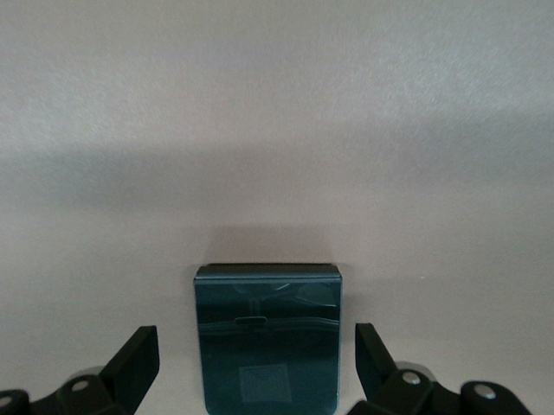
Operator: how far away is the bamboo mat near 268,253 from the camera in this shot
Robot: Bamboo mat not visible.
Operator: is the phone near 267,338 further away than 300 mm from cam
Answer yes or no.
Robot: No.
